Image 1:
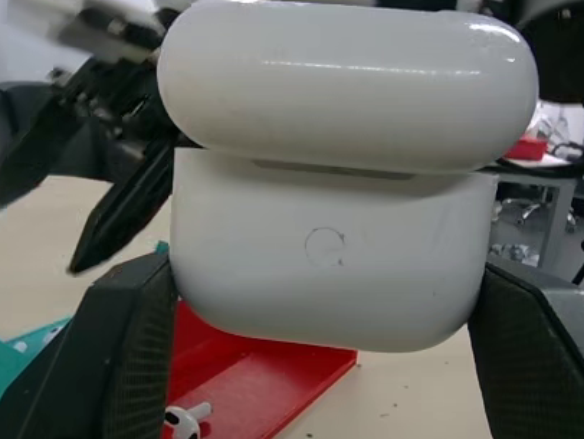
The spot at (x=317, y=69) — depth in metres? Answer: around 0.076 m
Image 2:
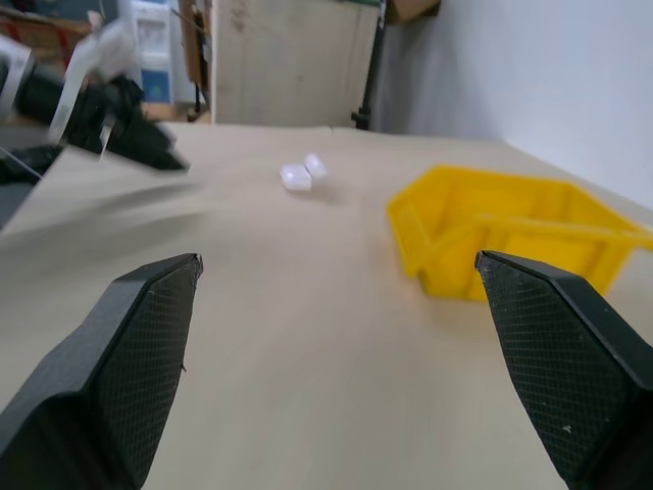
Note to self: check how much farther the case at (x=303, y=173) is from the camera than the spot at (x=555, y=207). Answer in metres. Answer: around 0.063 m
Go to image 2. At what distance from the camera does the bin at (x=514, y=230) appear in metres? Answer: around 0.293 m
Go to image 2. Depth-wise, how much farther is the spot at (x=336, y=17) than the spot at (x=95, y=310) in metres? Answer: around 0.861 m
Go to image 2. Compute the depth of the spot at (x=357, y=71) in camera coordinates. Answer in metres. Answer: around 1.014 m
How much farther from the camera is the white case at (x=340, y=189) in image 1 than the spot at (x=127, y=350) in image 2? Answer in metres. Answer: 0.023 m
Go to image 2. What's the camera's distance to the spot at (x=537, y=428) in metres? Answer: around 0.076 m
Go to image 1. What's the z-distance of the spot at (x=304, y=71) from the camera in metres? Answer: around 0.076 m
